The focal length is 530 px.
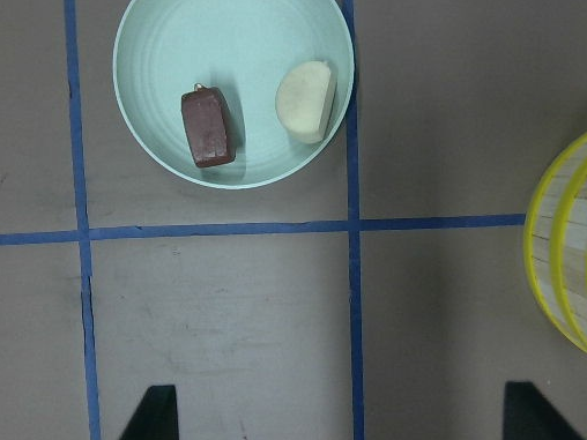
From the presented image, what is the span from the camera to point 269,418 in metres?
0.49

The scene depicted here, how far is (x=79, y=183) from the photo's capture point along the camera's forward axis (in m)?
0.48

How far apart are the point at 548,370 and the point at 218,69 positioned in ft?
1.30

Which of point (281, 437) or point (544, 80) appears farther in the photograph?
point (281, 437)

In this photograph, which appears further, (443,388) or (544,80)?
(443,388)

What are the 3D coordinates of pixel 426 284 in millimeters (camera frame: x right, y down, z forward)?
(119, 57, 476)

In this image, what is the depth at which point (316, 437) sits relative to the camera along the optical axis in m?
0.49

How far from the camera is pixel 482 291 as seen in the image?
47.5 centimetres

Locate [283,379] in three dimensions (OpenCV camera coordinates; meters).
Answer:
(-0.009, 0.144, 0.489)

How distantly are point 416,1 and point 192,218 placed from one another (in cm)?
27.2

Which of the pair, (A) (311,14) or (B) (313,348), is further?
(B) (313,348)

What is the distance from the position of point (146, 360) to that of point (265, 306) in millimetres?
120

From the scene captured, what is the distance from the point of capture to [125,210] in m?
0.48

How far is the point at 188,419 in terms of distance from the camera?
49.6 centimetres

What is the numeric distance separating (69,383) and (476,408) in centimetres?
37.0

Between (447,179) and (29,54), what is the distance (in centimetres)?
38.4

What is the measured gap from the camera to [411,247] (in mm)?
473

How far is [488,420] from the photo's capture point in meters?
0.49

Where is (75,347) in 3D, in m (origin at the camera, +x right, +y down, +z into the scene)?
(-0.199, 0.116, 0.493)

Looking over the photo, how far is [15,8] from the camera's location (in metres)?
0.46

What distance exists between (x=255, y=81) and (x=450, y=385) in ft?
1.05
